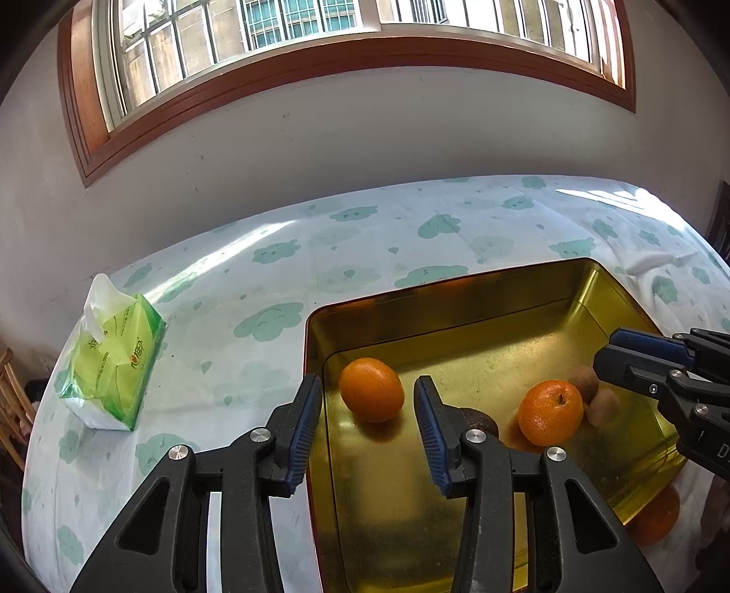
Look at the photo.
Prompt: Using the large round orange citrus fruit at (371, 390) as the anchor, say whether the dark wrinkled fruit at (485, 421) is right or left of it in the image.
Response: Right

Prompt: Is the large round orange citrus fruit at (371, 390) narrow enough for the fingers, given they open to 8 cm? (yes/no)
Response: Yes

